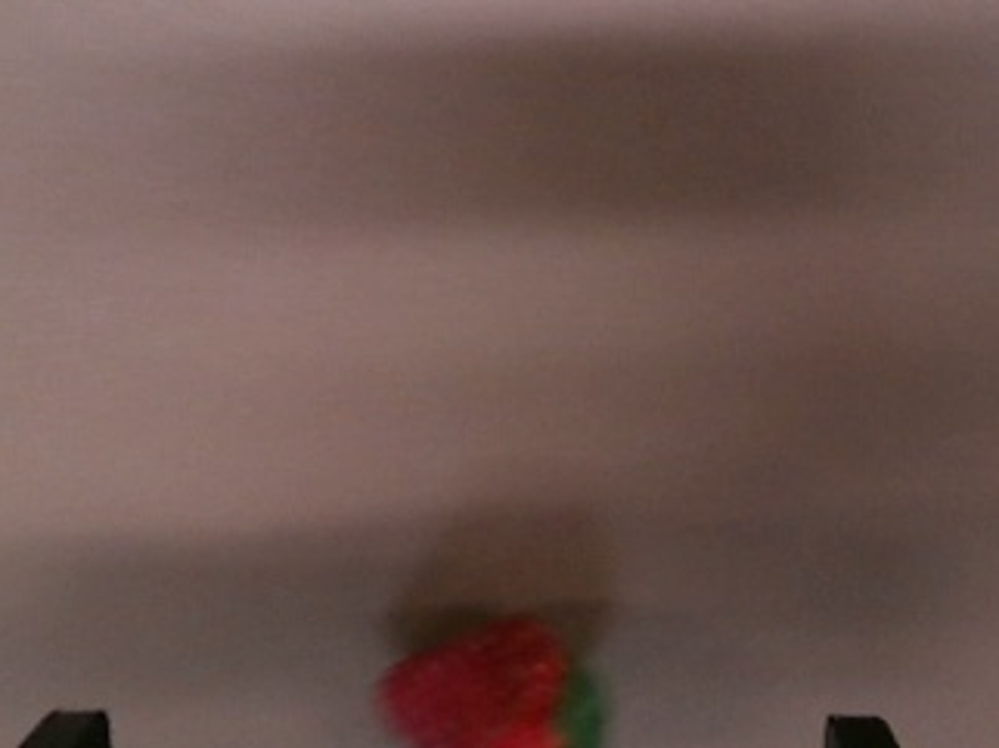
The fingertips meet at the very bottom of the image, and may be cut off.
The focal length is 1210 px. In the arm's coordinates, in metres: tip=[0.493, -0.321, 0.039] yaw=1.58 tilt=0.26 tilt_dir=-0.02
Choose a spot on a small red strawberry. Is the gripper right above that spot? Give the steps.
Small red strawberry: at (497, 709)
Where the gripper would land: (486, 564)
Error right in the image ≈ 0.002 m
Error up in the image ≈ -0.016 m
Image right, in the arm's axes = (cos(yaw), sin(yaw)) = (cos(1.58), sin(1.58)) = (-0.009, 1.000)
Image up, in the arm's axes = (-sin(yaw), cos(yaw)) = (-1.000, -0.009)
Move = error right × image right + error up × image up = 0.002 × (-0.009, 1.000) + (-0.016) × (-1.000, -0.009) = (0.016, 0.002) m
New position = tip + move = (0.493, -0.321) + (0.016, 0.002) = (0.509, -0.319) m
Length of the move = √(0.016² + 0.002²) = 0.016 m
Lined up (within 0.02 m)? 0.016 < 0.02, so yes
